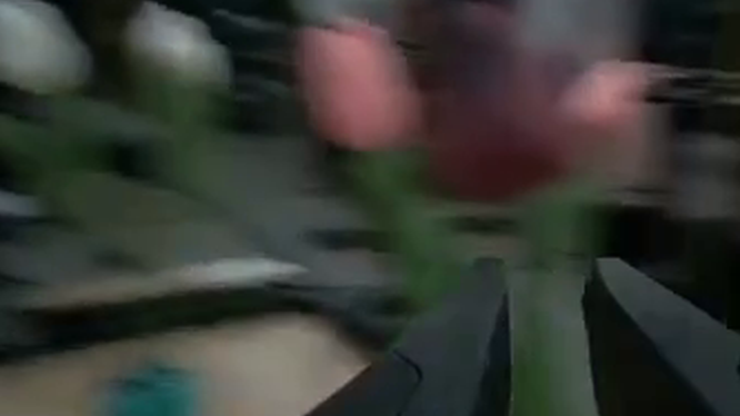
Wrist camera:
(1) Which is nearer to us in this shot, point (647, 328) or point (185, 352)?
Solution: point (647, 328)
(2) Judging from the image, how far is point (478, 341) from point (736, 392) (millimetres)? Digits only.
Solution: 26
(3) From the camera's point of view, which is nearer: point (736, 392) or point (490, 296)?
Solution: point (736, 392)
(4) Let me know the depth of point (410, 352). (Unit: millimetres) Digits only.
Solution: 74
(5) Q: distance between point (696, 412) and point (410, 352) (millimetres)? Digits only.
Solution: 29
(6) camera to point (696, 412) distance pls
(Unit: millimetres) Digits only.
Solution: 66
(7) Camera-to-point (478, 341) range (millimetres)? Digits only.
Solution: 77
